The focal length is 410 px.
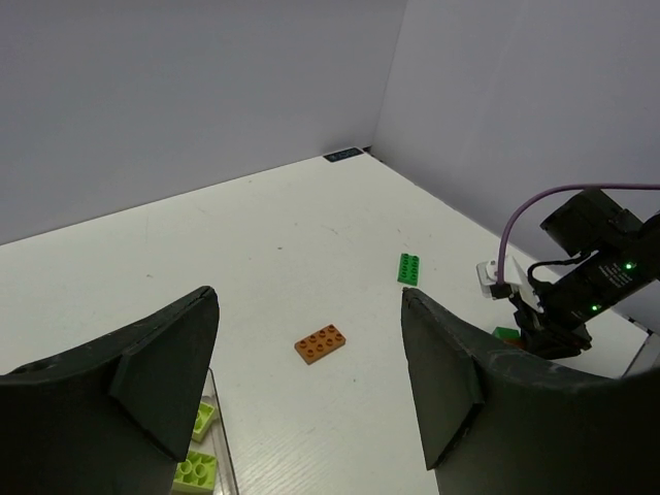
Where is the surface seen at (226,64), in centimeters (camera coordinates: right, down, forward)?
(-15.7, -30.6, 65.9)

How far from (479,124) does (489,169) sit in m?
0.10

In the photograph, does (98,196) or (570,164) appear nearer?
(98,196)

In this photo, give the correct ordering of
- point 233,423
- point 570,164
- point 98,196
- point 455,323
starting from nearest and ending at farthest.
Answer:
point 455,323, point 233,423, point 98,196, point 570,164

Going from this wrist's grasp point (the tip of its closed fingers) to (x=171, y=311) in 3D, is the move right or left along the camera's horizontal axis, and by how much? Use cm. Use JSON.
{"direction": "left", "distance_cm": 3.7}

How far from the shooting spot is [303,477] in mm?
417

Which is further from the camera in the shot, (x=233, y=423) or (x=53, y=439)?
(x=233, y=423)

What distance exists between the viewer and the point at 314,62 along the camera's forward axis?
0.78 m

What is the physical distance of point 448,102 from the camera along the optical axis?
85.9cm

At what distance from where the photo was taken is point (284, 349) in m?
0.53

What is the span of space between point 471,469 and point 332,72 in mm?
846

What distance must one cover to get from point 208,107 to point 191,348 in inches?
25.40

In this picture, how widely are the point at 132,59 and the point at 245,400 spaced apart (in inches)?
19.14

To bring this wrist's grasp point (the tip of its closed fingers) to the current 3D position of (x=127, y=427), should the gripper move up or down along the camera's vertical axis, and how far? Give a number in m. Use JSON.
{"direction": "down", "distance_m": 0.019}

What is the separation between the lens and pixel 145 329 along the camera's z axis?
9.9 centimetres

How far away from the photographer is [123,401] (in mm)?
80

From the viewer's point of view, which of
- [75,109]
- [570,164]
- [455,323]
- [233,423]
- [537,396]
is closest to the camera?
[537,396]

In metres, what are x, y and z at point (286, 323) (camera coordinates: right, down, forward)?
(-0.050, 0.100, 0.564)

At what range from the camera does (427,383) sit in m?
0.11

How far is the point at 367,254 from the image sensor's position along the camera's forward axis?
27.57 inches

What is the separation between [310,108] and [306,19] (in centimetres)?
17.3

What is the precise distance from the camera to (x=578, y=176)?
716 millimetres

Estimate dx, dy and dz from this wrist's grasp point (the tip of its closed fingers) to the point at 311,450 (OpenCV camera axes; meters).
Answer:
(-0.006, 0.200, 0.290)

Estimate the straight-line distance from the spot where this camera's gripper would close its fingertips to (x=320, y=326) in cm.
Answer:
42.8

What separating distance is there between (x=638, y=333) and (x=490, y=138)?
1.426ft

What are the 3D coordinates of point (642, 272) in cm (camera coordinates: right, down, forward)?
(33.4, 2.2, 41.6)

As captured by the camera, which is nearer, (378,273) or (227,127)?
(378,273)
